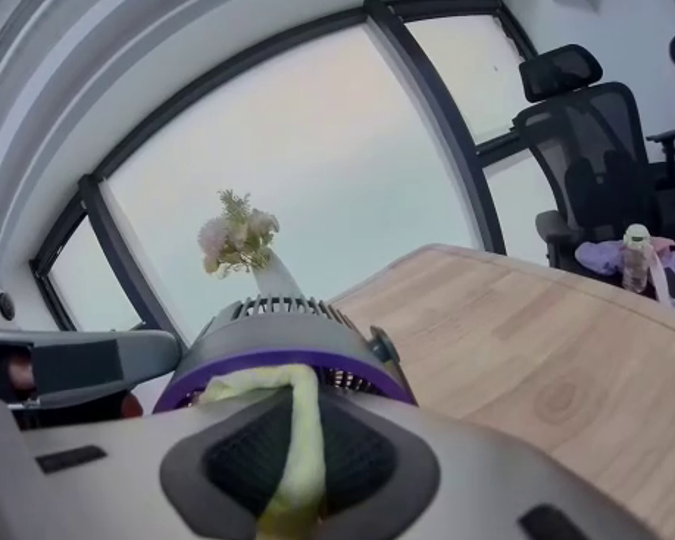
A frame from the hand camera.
**Question:** For my depth test, please say which of the point at [438, 153] and the yellow-green cloth at [300, 418] is the farther object.
**Answer:** The point at [438, 153] is further.

**Question:** For my depth test, please say which of the point at [271, 417] and the point at [168, 321] is the farther object.
**Answer:** The point at [168, 321] is further.

**Question:** For my depth test, please say which of the point at [458, 187] and the point at [387, 427] is the farther object.
**Answer:** The point at [458, 187] is further.

**Question:** What's the depth to the point at [146, 367]? Use cm. No need to be exact.
**Answer:** Roughly 8 centimeters from the viewpoint.

**Question:** In this picture, how far from the camera is the point at [256, 452]? Use cm. No need to be exact.
**Answer:** Maybe 6 centimeters.

**Question:** Distance, the point at [271, 417] to the point at [458, 187]? Use cm. No need to be exact.
**Answer:** Approximately 117 centimeters.

**Question:** Measure the straight-line distance from the yellow-green cloth at [300, 418] to the point at [146, 367]. Use cm. No need to be exact.
**Answer:** My estimate is 8 centimeters.

